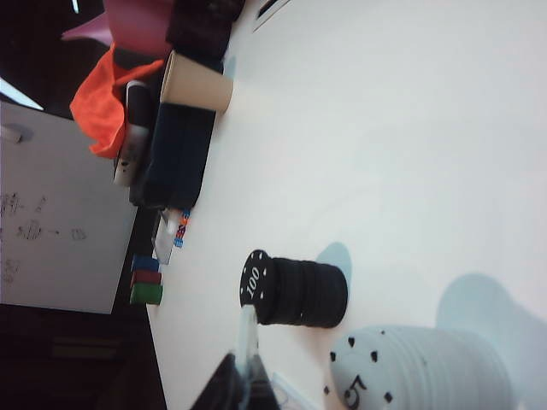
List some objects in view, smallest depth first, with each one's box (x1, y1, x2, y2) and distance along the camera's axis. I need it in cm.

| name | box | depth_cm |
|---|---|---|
| black poker chip stack | [239, 249, 348, 328] | 20.8 |
| beige paper cup | [160, 51, 233, 112] | 53.8 |
| orange cloth | [70, 44, 163, 158] | 63.8 |
| green block | [130, 283, 162, 305] | 70.5 |
| red block | [131, 270, 162, 288] | 73.9 |
| blue block | [132, 255, 160, 272] | 78.1 |
| whiteboard | [0, 102, 136, 313] | 187.4 |

